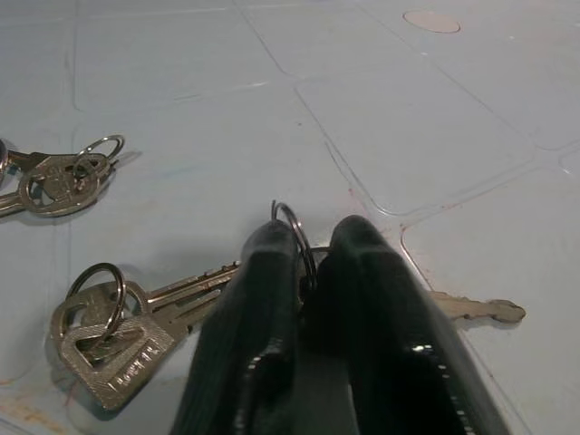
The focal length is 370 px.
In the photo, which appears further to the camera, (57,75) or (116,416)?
(57,75)

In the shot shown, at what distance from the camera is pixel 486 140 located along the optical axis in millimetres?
200

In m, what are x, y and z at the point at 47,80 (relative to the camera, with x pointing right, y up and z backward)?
(-0.123, 0.067, -0.189)

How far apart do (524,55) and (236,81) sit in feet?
0.823

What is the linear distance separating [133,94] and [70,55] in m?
0.058

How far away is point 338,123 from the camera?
0.632 ft

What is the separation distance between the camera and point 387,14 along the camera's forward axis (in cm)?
33.9

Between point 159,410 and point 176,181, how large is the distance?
84 millimetres

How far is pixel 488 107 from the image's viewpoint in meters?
0.229

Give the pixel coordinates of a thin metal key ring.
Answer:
(302,238)

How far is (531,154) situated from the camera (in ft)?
0.642

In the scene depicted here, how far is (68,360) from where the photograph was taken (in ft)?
0.302

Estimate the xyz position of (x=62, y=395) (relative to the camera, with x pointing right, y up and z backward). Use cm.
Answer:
(-5.5, -4.5, -9.0)

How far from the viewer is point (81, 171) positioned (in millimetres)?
140

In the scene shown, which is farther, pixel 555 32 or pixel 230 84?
pixel 555 32

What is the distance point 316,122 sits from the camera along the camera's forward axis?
0.626ft

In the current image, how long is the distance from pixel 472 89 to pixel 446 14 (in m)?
0.165

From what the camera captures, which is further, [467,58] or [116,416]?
[467,58]
